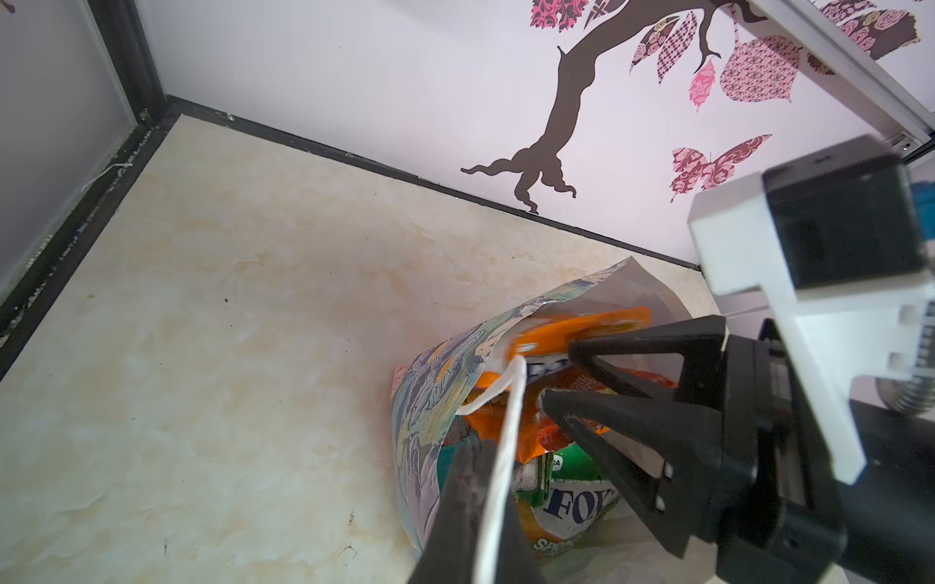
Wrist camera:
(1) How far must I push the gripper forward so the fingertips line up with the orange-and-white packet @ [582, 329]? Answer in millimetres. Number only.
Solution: 116
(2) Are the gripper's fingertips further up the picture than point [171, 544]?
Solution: yes
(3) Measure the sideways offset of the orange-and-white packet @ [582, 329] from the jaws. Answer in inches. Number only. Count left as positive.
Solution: -2.9
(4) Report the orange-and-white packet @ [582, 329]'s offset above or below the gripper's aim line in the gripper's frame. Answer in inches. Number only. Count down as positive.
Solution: 1.4
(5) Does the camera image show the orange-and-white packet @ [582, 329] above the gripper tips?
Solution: yes
